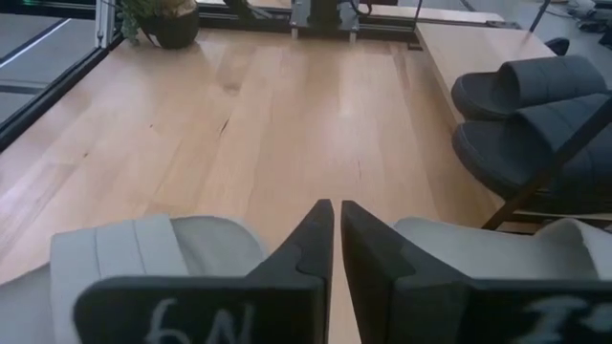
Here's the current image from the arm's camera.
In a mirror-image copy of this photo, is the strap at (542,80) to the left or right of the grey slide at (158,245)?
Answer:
Left.
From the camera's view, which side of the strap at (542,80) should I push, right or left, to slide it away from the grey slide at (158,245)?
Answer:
Left.
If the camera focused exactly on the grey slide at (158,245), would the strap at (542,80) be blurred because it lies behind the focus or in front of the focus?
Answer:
Behind the focus.
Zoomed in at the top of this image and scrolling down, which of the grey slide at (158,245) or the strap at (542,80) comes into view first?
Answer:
The strap.
